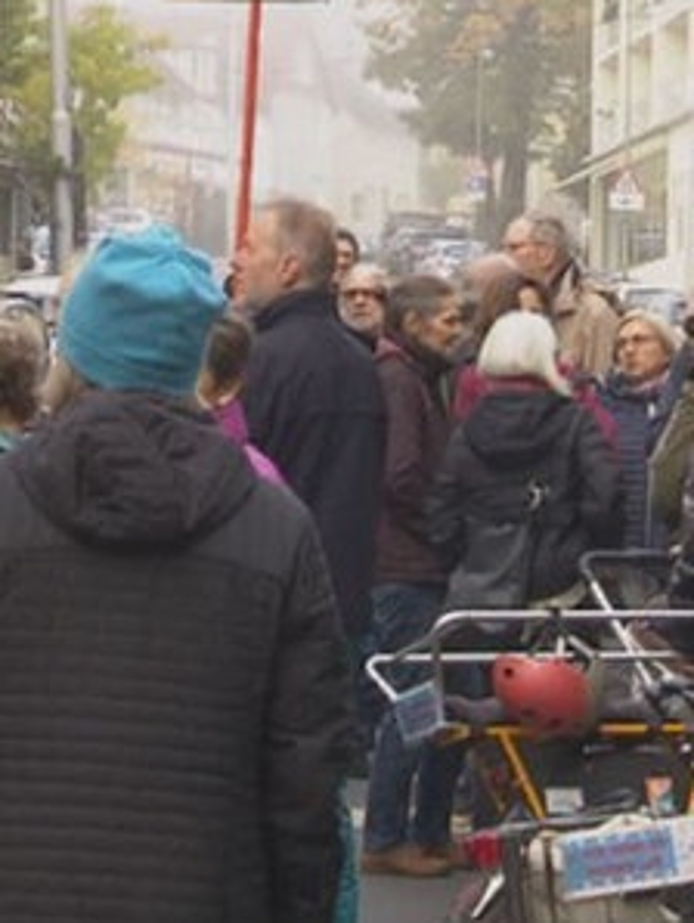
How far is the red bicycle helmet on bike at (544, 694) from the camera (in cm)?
770.7
